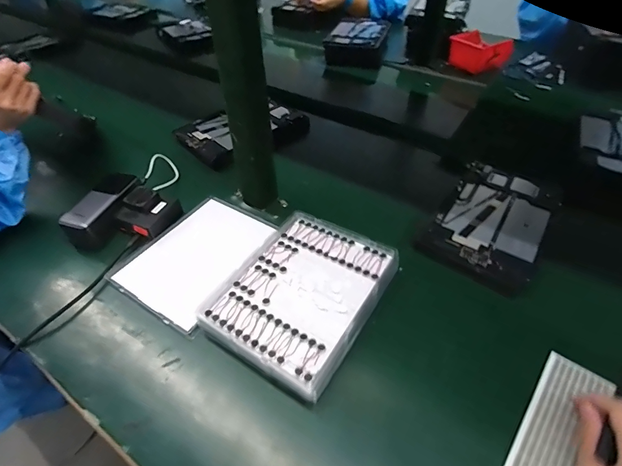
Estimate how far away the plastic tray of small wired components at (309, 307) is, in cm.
47.4
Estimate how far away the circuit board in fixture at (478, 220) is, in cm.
57.9
